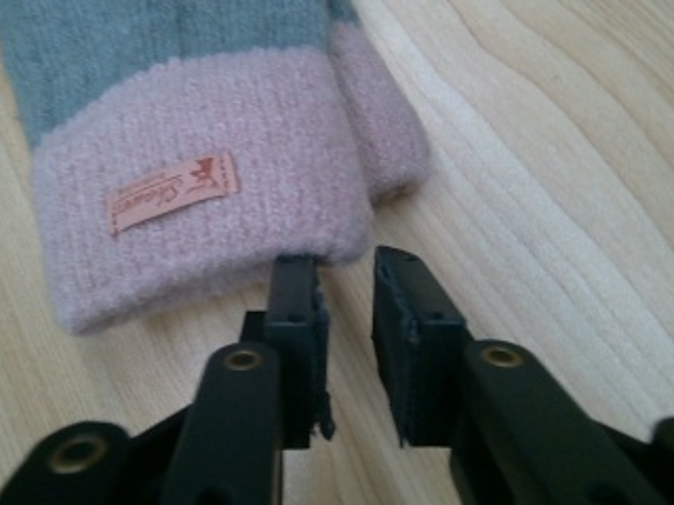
What's the camera's distance to the spot at (97, 371)? Tell me briefly.
About 12.7 cm.

What's the camera's distance to the spot at (300, 205)? Tell me briefly.
About 9.2 cm.

What's the camera's distance to the spot at (580, 316)? Tell me briefly.
About 12.5 cm.

What's the camera's distance to the spot at (668, 299)? Tell me briefly.
About 12.5 cm.

What's the camera's distance to the spot at (298, 163)? Tell me briefly.
About 10.9 cm.

